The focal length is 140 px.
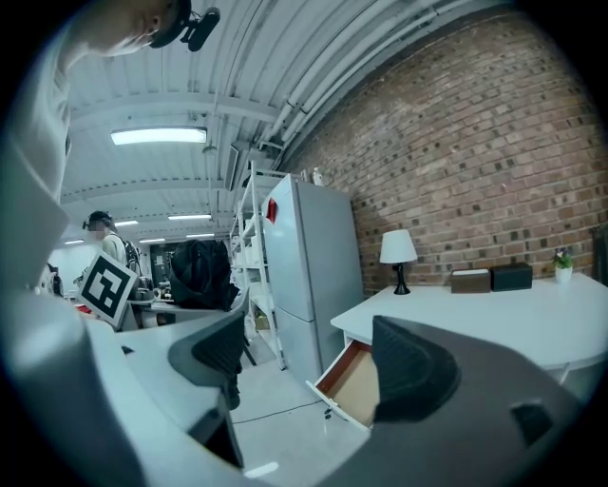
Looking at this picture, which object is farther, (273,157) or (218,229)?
(218,229)

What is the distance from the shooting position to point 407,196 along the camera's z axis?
2.594ft

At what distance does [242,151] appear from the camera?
5.930 feet

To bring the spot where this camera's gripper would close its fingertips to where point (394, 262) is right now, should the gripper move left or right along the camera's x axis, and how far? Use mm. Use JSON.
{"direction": "right", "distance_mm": 476}

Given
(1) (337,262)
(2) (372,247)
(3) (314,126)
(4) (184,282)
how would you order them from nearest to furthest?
(4) (184,282), (1) (337,262), (2) (372,247), (3) (314,126)

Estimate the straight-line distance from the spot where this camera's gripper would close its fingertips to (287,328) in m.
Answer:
1.019

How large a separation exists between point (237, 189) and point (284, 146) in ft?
5.242

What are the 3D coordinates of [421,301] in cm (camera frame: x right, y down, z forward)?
(56.4, 28.9, 55.7)

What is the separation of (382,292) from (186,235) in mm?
5520

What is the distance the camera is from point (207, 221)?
4093mm

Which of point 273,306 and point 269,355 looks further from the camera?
point 269,355

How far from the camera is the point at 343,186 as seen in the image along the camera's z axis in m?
1.232

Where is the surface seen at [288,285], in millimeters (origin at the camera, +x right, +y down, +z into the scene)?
(-106, 269, 867)

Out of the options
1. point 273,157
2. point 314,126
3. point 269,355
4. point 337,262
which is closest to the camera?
point 337,262

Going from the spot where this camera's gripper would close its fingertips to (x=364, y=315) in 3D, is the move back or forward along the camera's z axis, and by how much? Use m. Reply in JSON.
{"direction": "forward", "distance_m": 0.483}

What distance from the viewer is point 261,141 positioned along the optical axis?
1.648m

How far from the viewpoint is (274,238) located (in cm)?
98.0

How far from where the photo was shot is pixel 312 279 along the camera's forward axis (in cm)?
77.4

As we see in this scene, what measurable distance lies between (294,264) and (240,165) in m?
2.155

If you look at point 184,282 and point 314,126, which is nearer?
point 184,282

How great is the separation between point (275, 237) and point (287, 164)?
1.645m

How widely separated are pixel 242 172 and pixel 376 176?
86.54 inches

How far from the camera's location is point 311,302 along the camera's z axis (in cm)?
74.5

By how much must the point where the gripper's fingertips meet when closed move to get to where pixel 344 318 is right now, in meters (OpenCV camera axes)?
(0.185, 0.291, 0.491)

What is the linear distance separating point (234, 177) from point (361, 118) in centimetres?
225.9

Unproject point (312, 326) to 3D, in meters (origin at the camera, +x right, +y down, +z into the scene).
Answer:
(0.038, 0.469, 0.732)

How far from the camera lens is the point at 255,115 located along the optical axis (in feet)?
4.377
